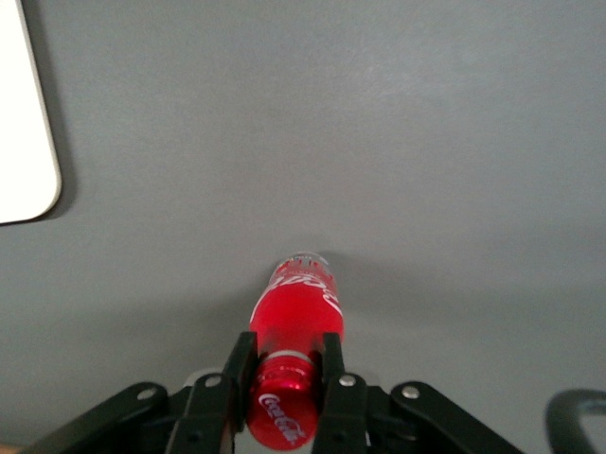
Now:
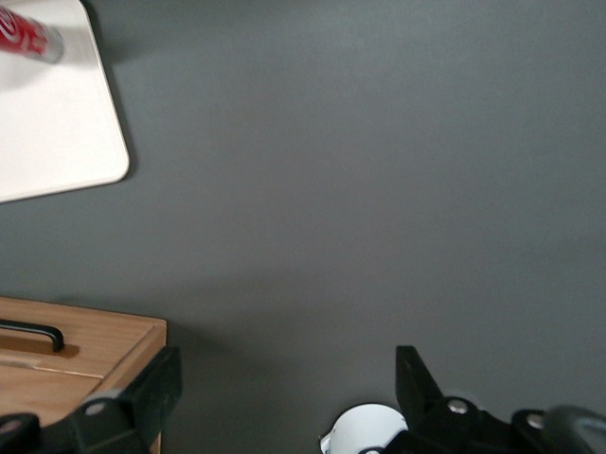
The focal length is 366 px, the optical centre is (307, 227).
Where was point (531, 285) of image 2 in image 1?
out of view
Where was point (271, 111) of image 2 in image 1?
[318, 109]
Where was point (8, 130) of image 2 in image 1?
out of view
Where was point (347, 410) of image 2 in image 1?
out of view
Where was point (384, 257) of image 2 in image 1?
[490, 358]
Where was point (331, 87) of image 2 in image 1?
[421, 75]
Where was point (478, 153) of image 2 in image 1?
out of view
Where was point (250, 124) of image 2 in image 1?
[282, 130]
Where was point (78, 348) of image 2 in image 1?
out of view
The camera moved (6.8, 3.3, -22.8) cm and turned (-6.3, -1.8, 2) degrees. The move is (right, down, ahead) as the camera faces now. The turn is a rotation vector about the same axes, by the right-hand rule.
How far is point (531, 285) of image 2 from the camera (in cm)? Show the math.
In image 1: out of view, so can't triangulate
Depth by eye ≈ 59.4 cm
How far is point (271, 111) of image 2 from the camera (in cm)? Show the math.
In image 1: (318, 109)
Lens distortion: small
Corrected for the turn = (318, 109) rotated by (6.3, 1.8, -2) degrees = (325, 62)
Parallax in x = 325 - 271 = 54 px
Pixels from centre = 325 - 307 = 18 px
Depth = (focal length × move right - pixels from centre × move ahead) / parallax = (366 × 6.8 - 18 × (-22.8)) / 54 = (2488.8 - (-410.4)) / 54 = 2899.2 / 54 = 53.7 cm
